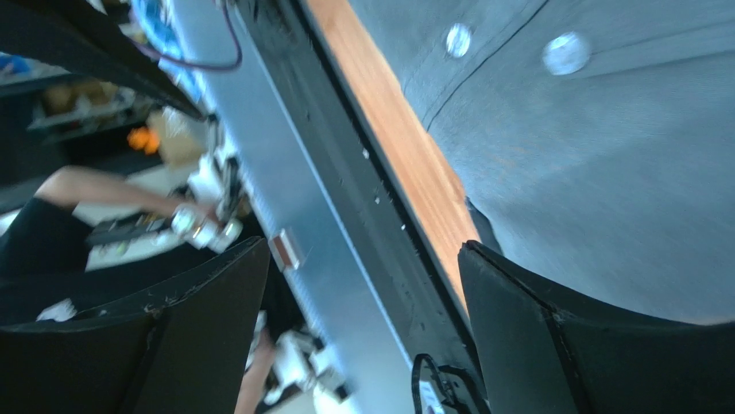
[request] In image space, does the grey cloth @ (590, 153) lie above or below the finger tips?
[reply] In the 2D image, the grey cloth @ (590, 153) is above the finger tips.
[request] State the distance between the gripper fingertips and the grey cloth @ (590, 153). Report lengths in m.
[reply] Something like 0.091m.
